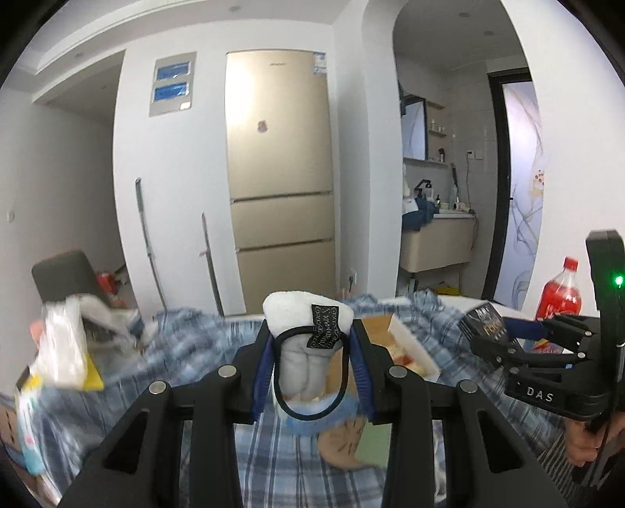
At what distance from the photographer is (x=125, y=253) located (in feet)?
4.56

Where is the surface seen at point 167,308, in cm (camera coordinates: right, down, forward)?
(-113.2, 35.3, 161.1)

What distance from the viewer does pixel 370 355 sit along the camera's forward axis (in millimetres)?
85

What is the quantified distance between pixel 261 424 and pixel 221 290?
5.059ft

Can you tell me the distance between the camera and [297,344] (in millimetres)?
106

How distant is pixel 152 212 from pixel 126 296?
1474 mm

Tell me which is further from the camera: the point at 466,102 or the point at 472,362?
the point at 466,102

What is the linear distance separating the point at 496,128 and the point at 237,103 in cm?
197.2

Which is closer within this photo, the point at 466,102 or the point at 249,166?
the point at 249,166

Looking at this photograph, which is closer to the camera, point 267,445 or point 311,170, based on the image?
point 267,445

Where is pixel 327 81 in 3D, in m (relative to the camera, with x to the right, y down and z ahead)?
(0.075, -0.942, 0.983)

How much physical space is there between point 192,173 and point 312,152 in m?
0.86

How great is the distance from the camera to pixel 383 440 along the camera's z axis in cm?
21.6

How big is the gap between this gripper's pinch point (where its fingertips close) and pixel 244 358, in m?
0.05

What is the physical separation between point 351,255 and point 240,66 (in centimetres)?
140.1

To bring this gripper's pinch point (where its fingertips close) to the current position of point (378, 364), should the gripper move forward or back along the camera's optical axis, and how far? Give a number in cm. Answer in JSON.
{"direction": "back", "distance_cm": 5.0}

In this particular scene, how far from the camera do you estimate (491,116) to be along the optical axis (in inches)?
51.78

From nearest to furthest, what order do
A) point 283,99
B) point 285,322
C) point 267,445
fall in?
point 285,322 < point 267,445 < point 283,99

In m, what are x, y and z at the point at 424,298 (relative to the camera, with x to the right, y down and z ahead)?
(0.286, 0.089, 0.562)

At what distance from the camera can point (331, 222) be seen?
1240 millimetres

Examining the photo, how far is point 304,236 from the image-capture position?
48.26 inches

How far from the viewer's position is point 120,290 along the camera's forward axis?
226.8 centimetres

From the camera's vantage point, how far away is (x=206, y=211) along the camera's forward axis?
4.900 feet

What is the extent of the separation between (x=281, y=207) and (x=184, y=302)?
1121 mm

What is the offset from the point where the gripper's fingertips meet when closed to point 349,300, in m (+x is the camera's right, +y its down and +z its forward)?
(0.094, 0.059, 0.478)

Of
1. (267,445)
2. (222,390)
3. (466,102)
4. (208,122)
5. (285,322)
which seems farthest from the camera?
(466,102)

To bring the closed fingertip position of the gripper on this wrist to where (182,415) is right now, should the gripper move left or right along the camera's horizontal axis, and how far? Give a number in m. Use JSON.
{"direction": "left", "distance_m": 0.042}
